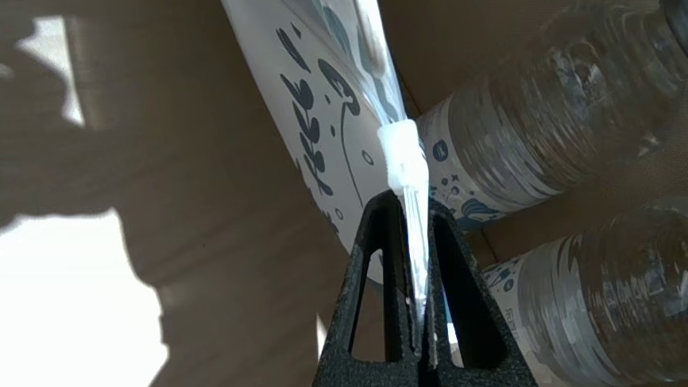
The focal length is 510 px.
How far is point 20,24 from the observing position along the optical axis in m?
0.23

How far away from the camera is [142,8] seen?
0.898 feet

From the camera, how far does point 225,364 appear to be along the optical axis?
222 mm

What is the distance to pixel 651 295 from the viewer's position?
186mm

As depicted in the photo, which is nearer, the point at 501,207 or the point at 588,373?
the point at 588,373

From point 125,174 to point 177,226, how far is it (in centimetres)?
3.2

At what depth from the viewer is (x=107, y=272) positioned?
0.21 meters

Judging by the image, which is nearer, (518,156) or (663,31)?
(663,31)

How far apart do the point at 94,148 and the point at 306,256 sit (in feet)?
0.36

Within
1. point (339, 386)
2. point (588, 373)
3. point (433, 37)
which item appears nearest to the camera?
point (339, 386)

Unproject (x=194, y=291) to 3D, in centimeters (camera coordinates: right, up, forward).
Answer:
(-6.6, -4.4, 22.7)

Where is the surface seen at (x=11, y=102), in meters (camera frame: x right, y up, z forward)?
(-0.136, 0.037, 0.216)

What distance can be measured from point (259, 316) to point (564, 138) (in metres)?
0.16

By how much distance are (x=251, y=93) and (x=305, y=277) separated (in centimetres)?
10.7

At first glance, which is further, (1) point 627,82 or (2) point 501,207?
(2) point 501,207

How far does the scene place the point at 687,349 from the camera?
0.18m

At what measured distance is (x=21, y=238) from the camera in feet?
0.65

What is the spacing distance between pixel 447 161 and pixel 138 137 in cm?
14.4

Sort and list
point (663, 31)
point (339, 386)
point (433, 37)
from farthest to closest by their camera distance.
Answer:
1. point (433, 37)
2. point (663, 31)
3. point (339, 386)

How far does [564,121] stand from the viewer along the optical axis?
20.4 cm

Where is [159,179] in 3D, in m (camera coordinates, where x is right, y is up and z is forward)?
(-0.085, 0.006, 0.239)

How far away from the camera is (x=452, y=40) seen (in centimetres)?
33.3

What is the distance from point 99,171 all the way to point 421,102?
0.720 ft
